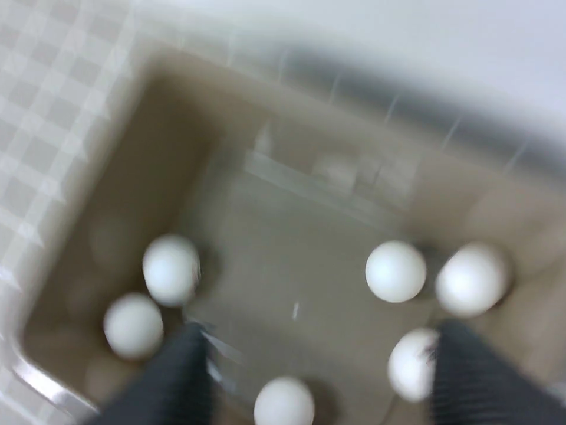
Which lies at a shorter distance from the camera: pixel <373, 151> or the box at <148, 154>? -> pixel <373, 151>
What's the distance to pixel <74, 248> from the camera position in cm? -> 35.0 cm
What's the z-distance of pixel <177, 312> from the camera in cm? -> 40.7 cm
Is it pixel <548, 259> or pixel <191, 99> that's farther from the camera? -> pixel <191, 99>
